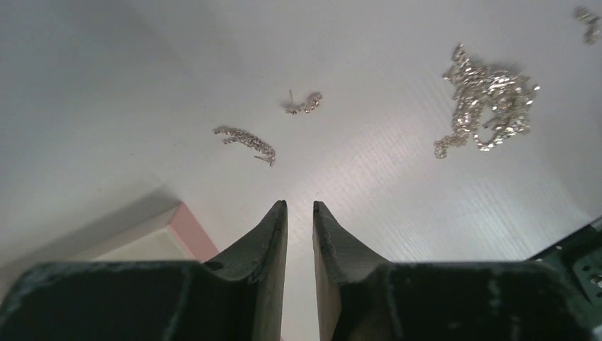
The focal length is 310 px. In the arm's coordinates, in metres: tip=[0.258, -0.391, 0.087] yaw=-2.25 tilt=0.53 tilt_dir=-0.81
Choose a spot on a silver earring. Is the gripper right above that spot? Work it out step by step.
Silver earring: at (241, 136)
Spot straight below the gripper: (292, 160)
Error right in the image ≈ -0.035 m
Error up in the image ≈ 0.018 m
Image right, in the arm's axes = (cos(yaw), sin(yaw)) = (cos(-2.25), sin(-2.25)) = (-0.628, -0.778)
Image up, in the arm's axes = (-sin(yaw), cos(yaw)) = (0.778, -0.628)
Move = error right * image right + error up * image up = -0.035 * (-0.628, -0.778) + 0.018 * (0.778, -0.628) = (0.036, 0.016) m
Goal = tip + move = (0.258, -0.391) + (0.036, 0.016) = (0.294, -0.375) m
Length of the move = sqrt(0.036^2 + 0.016^2) = 0.039 m
Lined up (within 0.02 m)? 0.039 >= 0.02, so no
